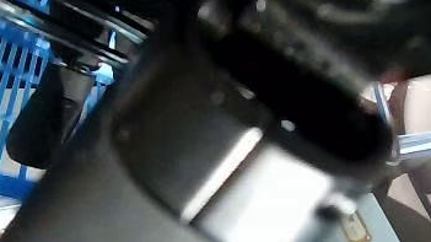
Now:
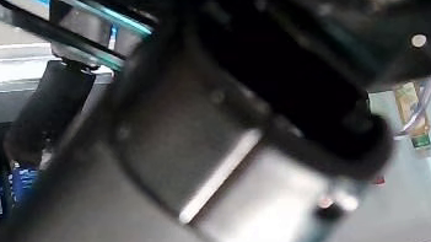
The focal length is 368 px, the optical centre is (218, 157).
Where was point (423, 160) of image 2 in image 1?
out of view
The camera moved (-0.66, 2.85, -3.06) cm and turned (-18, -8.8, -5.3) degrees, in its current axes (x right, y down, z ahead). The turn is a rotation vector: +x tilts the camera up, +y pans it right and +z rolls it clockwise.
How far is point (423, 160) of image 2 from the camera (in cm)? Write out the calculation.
In image 1: out of view, so can't triangulate
Depth ~ 90.6 cm
